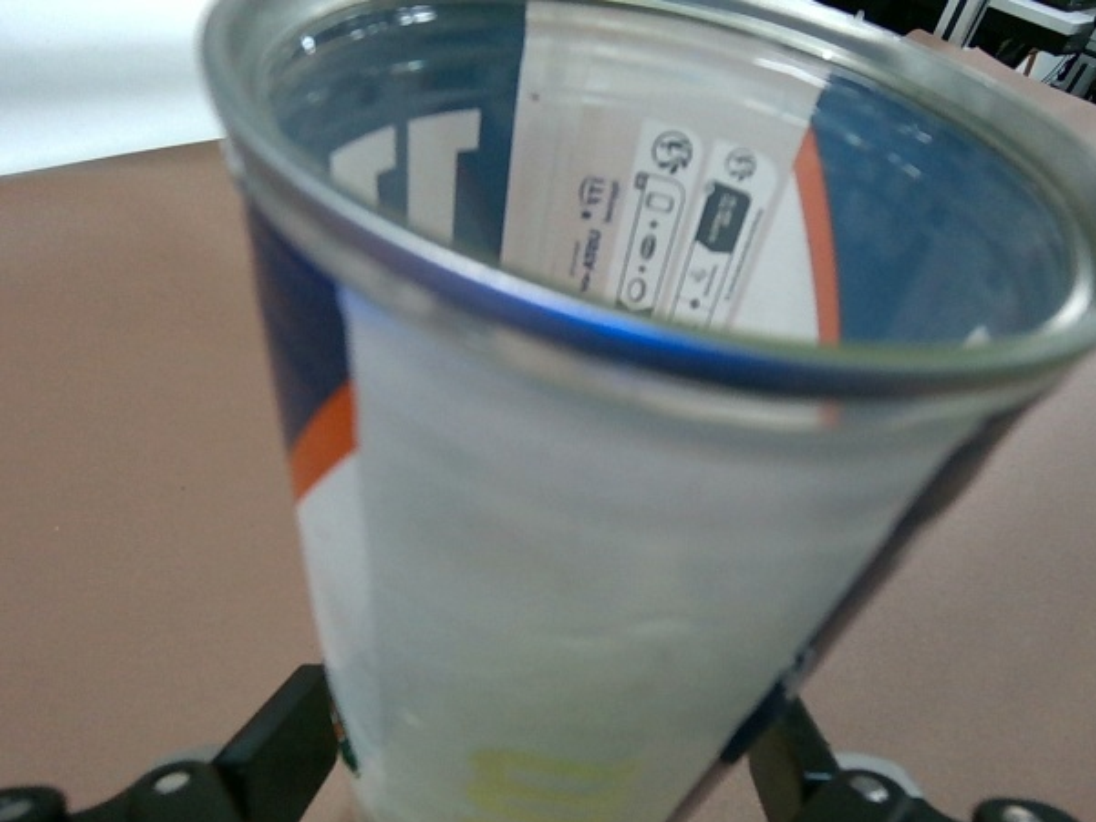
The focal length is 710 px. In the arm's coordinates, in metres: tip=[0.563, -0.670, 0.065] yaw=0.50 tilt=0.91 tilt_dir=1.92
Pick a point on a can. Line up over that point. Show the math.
Can: at (620, 458)
Going straight down, the gripper lands at: (517, 810)
Offset right in the image: about -0.005 m, ignoring height (the point only appears right of the landing spot because of the viewpoint)
Offset up in the image: about -0.026 m, ignoring height (the point only appears above the landing spot because of the viewpoint)
Image right, in the arm's axes = (cos(yaw), sin(yaw)) = (cos(0.50), sin(0.50)) = (0.878, 0.479)
Image up, in the arm's axes = (-sin(yaw), cos(yaw)) = (-0.479, 0.878)
Move = offset right * image right + offset up * image up = -0.005 * (0.878, 0.479) + (-0.026) * (-0.479, 0.878) = (0.008, -0.025) m
Goal = tip + move = (0.563, -0.670) + (0.008, -0.025) = (0.571, -0.695) m
Distance to move = sqrt(0.008^2 + (-0.025)^2) = 0.026 m
Lined up before moving (within 0.02 m)? 0.026 >= 0.02, so no
